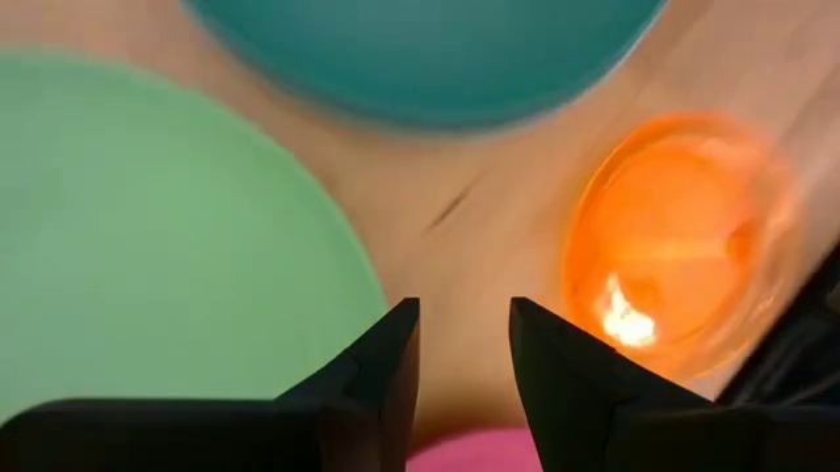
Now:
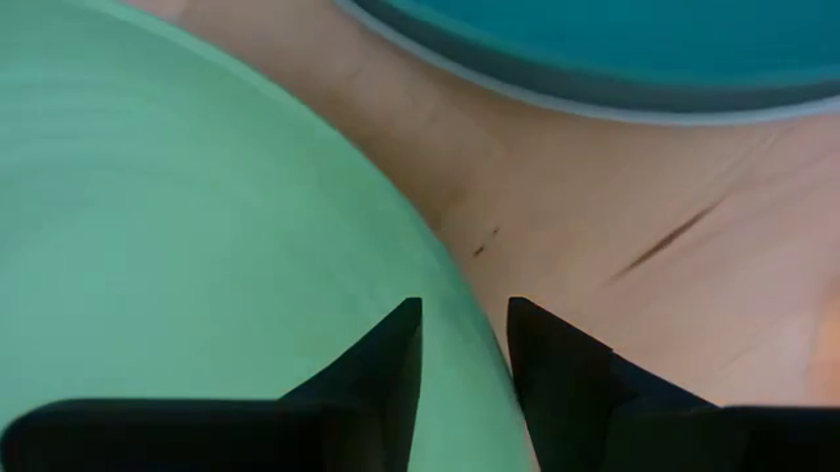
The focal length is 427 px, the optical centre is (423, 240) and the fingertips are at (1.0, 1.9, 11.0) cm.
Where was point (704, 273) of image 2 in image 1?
[474, 225]
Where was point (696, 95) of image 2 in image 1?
[454, 124]
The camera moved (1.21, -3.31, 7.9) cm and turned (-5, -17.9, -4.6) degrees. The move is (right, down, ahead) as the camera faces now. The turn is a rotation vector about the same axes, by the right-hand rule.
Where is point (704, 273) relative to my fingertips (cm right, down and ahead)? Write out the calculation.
Same point in image 1: (474, 225)
Lens distortion: small
With the camera's turn undone = (474, 225) rotated by (5, 17.9, 4.6) degrees = (623, 194)
Shift in x = 623 - 704 = -81 px
Pixels from centre = 623 - 423 = 200 px
Depth = (focal length * move right - pixels from centre * move ahead) / shift = (427 * 1.21 - 200 * 7.9) / (-81) = (516.67 - 1580) / (-81) = -1063.33 / (-81) = 13.1 cm
Right of the camera = (x - centre x) * depth / focal length = (704 - 423) * 13.1 / 427 = 8.6 cm
Down from the camera = (y - centre y) * depth / focal length = (273 - 240) * 13.1 / 427 = 1.0 cm
From the fingertips = (right, down, depth) - fingertips = (8.6, 1.0, 13.1) - (1.0, 1.9, 11.0) = (7.6, -0.9, 2.1) cm
Is that point where the fingertips would close? no
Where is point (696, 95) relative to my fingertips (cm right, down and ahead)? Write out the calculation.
Same point in image 1: (454, 124)
Lens distortion: small
With the camera's turn undone = (454, 124) rotated by (5, 17.9, 4.6) degrees = (611, 80)
Shift in x = 611 - 696 = -85 px
Pixels from centre = 611 - 423 = 188 px
Depth = (focal length * move right - pixels from centre * move ahead) / shift = (427 * 1.21 - 188 * 7.9) / (-85) = (516.67 - 1485.2) / (-85) = -968.53 / (-85) = 11.4 cm
Right of the camera = (x - centre x) * depth / focal length = (696 - 423) * 11.4 / 427 = 7.3 cm
Down from the camera = (y - centre y) * depth / focal length = (95 - 240) * 11.4 / 427 = -3.9 cm
From the fingertips = (right, down, depth) - fingertips = (7.3, -3.9, 11.4) - (1.0, 1.9, 11.0) = (6.3, -5.8, 0.4) cm
Is that point where the fingertips would close? no
